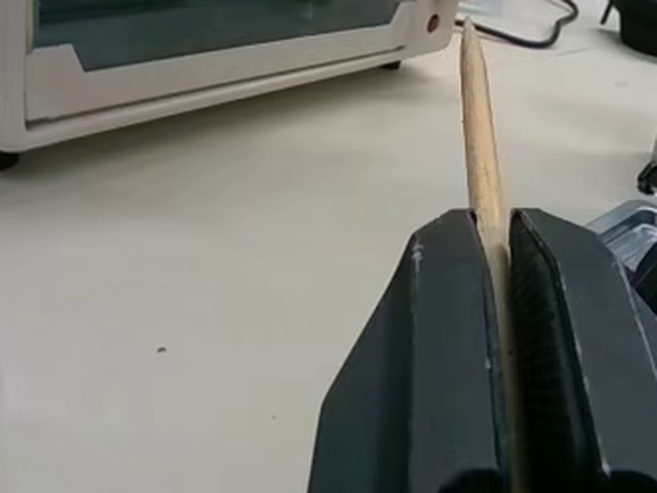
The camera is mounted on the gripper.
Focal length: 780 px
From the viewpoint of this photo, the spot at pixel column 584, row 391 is 62 mm away.
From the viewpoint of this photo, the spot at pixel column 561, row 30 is 707 mm away.
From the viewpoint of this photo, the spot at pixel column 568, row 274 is 74 mm away.
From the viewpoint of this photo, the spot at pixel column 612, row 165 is 461 mm away.
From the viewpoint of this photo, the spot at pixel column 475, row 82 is 155 mm away.
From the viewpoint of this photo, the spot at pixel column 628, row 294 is 73 mm away.
